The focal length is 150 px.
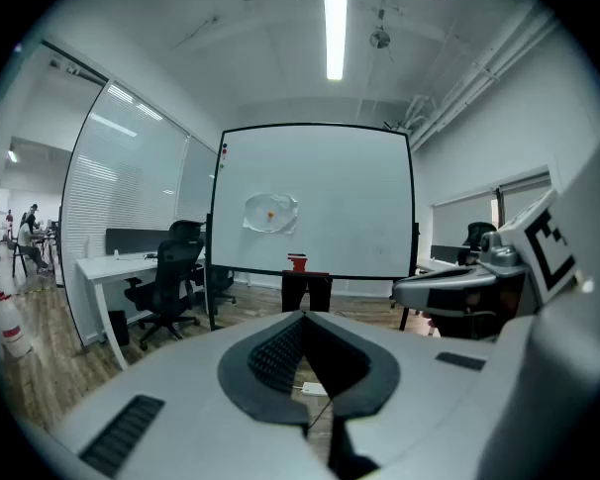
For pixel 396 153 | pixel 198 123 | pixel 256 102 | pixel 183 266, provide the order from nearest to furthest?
pixel 396 153 → pixel 183 266 → pixel 198 123 → pixel 256 102

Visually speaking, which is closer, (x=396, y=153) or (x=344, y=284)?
(x=396, y=153)

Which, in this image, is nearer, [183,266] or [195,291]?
[183,266]

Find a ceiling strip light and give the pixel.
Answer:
[333, 30]

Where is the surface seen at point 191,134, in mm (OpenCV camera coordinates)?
(-1637, -1592, 1677)

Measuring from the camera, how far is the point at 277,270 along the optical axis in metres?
0.810

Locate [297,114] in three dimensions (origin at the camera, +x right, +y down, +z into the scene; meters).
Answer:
(-0.058, -2.609, 2.553)

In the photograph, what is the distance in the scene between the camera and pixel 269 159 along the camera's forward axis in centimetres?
80.5

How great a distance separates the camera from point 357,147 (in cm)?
75.4

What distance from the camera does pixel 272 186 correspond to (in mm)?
805

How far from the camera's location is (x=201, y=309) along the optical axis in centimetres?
176.0

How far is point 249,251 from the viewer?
0.825m

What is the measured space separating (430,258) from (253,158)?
334.3 cm

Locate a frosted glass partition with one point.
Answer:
[135, 212]

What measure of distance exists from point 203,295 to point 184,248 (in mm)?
1225

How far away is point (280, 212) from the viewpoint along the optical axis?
800 mm

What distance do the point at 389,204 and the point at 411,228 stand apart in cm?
19.0

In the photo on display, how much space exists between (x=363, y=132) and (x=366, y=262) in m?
0.781

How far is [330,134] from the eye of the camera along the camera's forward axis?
0.768 meters
